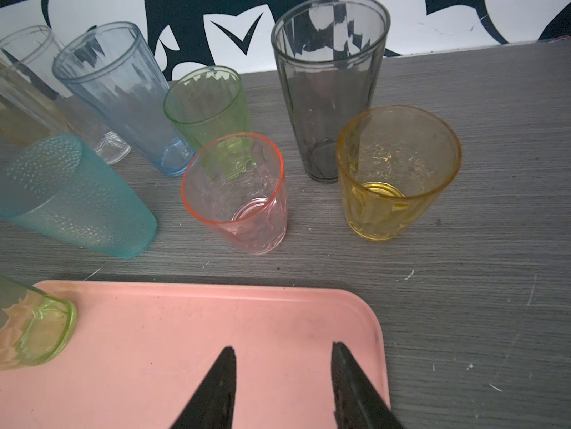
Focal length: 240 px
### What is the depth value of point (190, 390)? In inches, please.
8.0 in or so.

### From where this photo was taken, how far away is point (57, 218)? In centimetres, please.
It's 18.7 cm away.

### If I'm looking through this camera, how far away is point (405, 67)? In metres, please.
About 0.350 m.

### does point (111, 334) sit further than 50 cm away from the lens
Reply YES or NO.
NO

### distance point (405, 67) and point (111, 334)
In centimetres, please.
I get 48.1 cm.

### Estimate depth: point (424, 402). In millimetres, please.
I'd estimate 176 mm.

